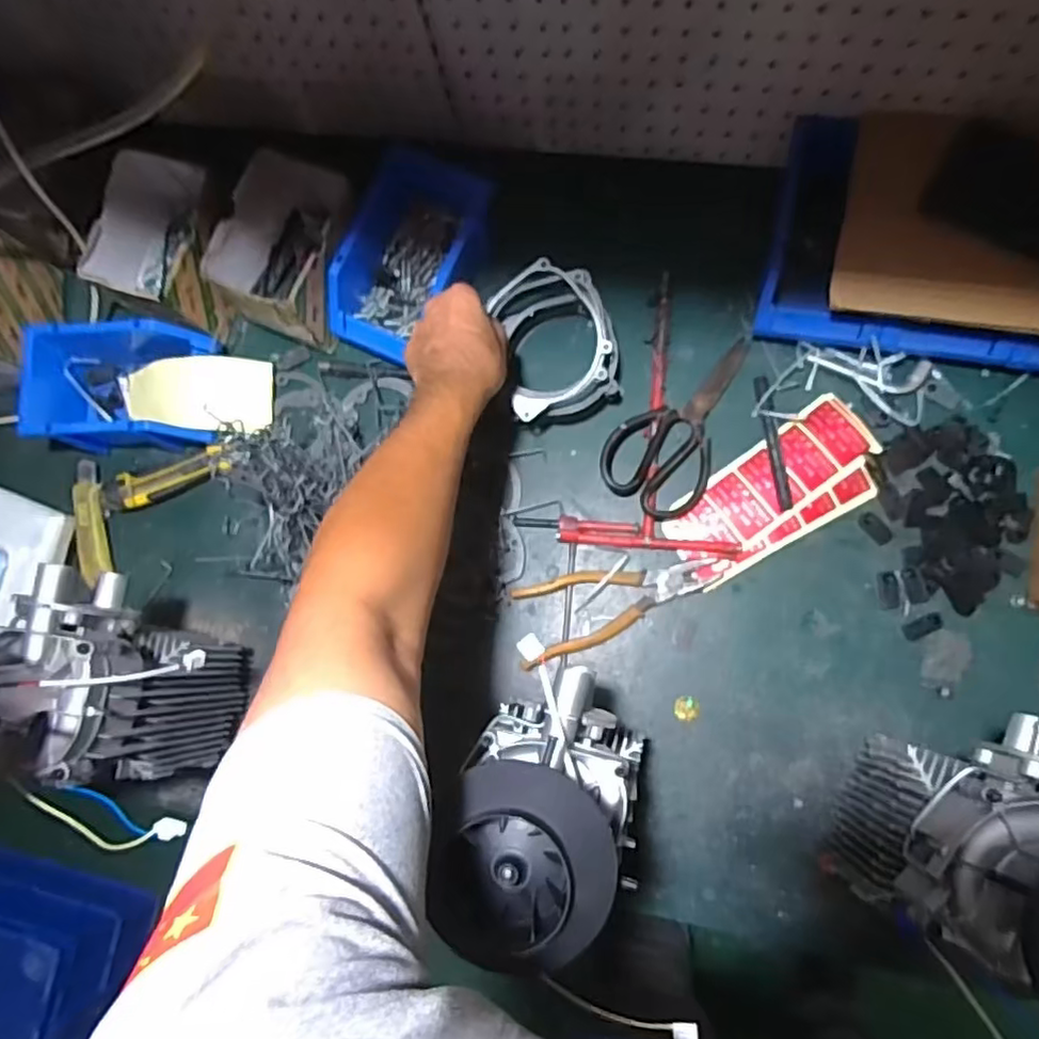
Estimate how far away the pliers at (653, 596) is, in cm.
65.8
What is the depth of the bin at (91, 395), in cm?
70.4
